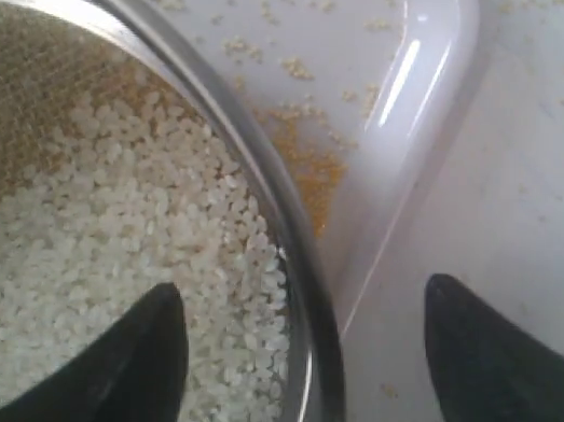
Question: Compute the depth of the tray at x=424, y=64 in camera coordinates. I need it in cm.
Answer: Maybe 14 cm.

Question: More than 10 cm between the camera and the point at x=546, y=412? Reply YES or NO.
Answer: NO.

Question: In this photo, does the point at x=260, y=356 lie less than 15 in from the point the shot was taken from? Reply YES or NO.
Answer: YES.

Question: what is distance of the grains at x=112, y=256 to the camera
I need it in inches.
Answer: It's 6 in away.

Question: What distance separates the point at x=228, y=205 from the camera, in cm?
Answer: Depth: 14 cm.

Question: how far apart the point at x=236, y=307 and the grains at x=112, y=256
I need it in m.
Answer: Just about 0.04 m.

